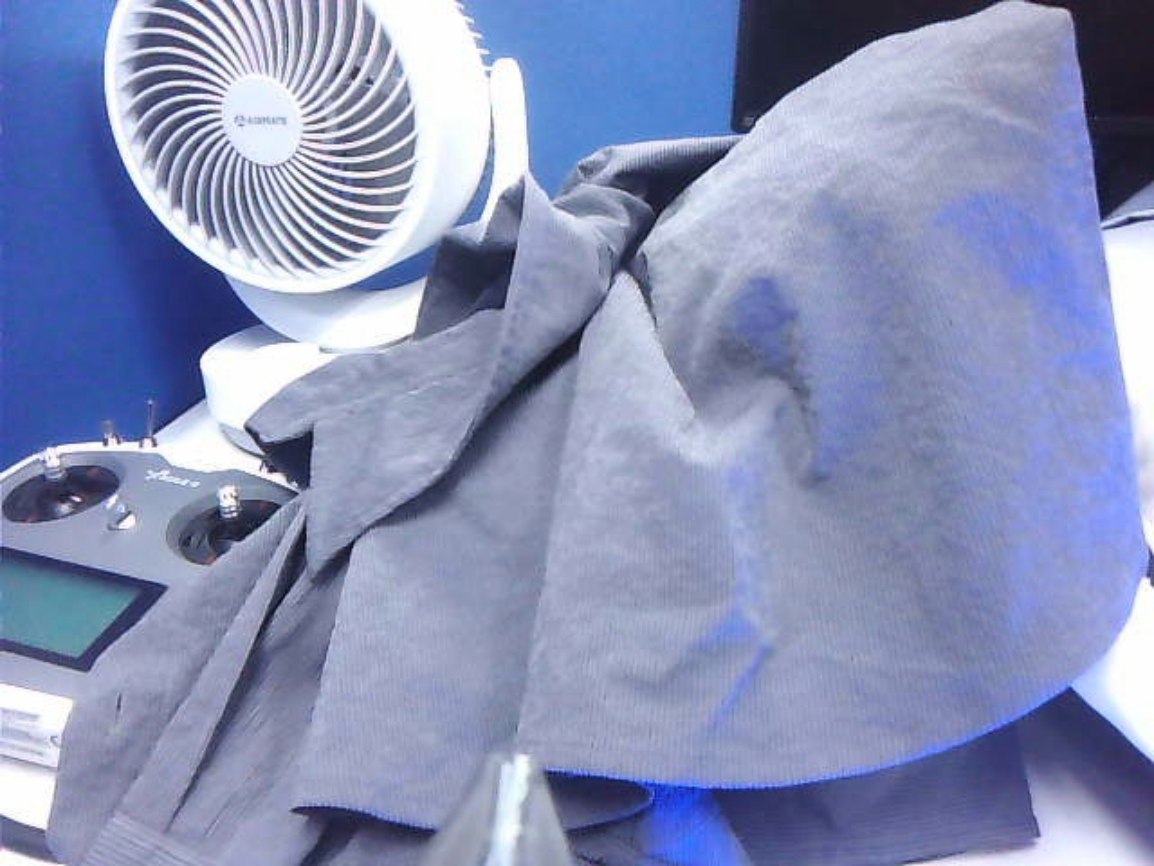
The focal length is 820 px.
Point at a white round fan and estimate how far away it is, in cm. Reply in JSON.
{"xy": [302, 136], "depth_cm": 45.3}
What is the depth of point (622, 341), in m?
0.271
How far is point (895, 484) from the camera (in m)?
0.227
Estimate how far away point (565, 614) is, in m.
0.232
